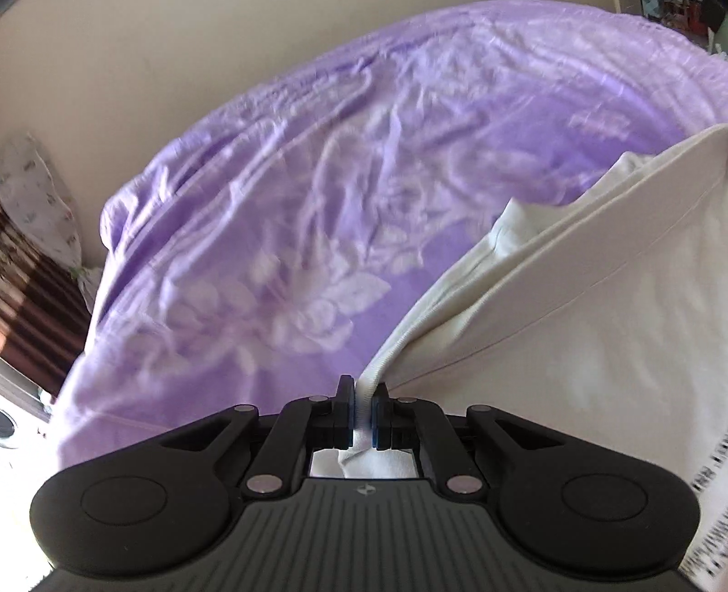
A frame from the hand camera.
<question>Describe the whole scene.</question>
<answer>A black two-jawed gripper is closing on the edge of a cream-white piece of fabric, which is pulled up into a fold. Beneath it is a wrinkled purple cover with pale flowers, and a plain beige wall is behind. Some brown and patterned pale fabric shows at the left edge.</answer>
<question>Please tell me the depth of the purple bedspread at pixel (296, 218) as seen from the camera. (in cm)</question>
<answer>about 31.6 cm</answer>
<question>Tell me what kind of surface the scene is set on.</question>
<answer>It is a soft surface covered with a rumpled purple fabric that has a pale floral pattern.</answer>
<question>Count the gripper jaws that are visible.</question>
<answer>There are two gripper jaws visible.</answer>
